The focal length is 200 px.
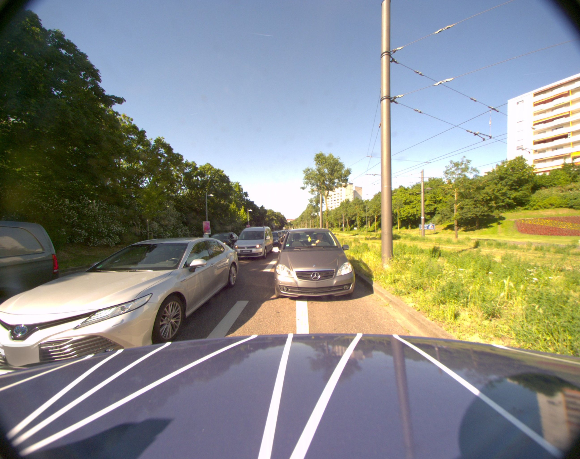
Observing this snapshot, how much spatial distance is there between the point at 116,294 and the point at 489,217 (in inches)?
2068

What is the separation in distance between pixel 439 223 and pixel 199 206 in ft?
158

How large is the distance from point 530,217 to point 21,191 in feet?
190

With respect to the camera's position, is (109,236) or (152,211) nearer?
(109,236)

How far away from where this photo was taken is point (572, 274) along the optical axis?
5473 mm

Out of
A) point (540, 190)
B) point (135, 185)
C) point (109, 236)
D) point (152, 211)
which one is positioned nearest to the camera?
point (109, 236)

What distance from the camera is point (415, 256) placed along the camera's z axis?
32.7 ft

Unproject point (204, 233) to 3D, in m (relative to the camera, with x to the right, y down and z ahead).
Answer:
(-10.58, 0.18, 24.86)

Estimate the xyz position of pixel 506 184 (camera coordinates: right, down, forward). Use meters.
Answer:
(37.54, -8.26, 35.41)

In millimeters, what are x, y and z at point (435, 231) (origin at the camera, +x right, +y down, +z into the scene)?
(29283, -90, 41272)

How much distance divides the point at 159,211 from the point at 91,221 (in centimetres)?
803

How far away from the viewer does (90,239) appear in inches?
552

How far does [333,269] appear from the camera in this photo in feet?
14.1

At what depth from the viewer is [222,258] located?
5348 mm

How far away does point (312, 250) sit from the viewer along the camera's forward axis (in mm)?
5889

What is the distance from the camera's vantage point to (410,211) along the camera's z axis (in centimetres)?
4601

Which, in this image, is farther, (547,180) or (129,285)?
(547,180)

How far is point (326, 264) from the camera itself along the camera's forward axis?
14.5 feet

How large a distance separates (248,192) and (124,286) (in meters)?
57.7

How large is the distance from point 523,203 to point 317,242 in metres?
49.7

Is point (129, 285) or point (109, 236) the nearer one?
point (129, 285)

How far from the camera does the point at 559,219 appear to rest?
96.6 feet

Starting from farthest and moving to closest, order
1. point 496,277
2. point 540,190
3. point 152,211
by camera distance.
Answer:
1. point 540,190
2. point 152,211
3. point 496,277
